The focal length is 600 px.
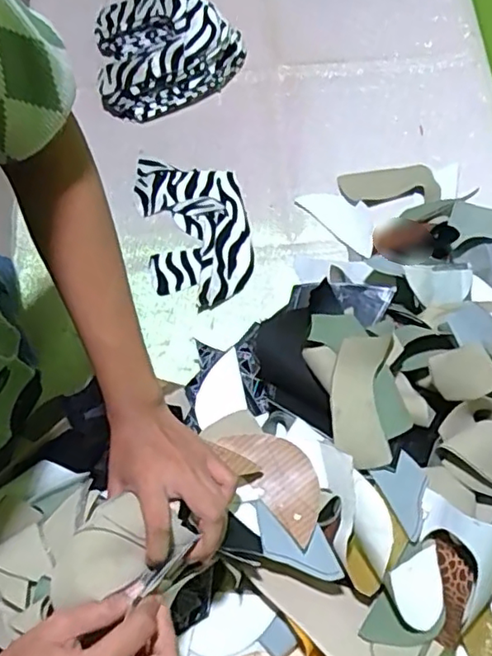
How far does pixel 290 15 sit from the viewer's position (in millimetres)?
855

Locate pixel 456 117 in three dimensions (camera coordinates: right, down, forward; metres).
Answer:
(0.265, -0.264, 0.751)

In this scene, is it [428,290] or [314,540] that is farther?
[428,290]

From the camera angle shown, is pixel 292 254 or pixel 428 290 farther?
pixel 292 254

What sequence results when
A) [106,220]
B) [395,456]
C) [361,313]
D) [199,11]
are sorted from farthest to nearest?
[199,11], [361,313], [395,456], [106,220]

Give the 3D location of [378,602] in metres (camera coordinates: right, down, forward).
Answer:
(0.106, 0.219, 0.473)

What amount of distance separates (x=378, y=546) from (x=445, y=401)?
179mm

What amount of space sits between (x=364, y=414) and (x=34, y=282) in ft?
1.369

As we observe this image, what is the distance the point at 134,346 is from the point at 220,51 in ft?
1.519

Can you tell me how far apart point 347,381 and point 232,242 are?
230 millimetres

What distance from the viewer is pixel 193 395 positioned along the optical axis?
0.567 metres

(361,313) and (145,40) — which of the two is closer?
(361,313)

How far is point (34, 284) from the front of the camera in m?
0.710

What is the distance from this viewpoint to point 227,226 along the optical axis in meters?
0.690

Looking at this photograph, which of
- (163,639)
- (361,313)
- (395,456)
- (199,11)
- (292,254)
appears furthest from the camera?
(199,11)

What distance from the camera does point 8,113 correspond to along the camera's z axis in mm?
355

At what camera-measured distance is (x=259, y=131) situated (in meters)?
0.756

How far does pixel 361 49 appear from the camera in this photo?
820 millimetres

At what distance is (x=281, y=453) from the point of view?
50.9cm

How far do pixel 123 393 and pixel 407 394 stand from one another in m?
0.262

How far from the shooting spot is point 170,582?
416mm

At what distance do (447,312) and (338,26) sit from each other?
47.8 cm

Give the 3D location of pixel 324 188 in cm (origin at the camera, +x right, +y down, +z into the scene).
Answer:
(9.4, -16.8, 72.3)
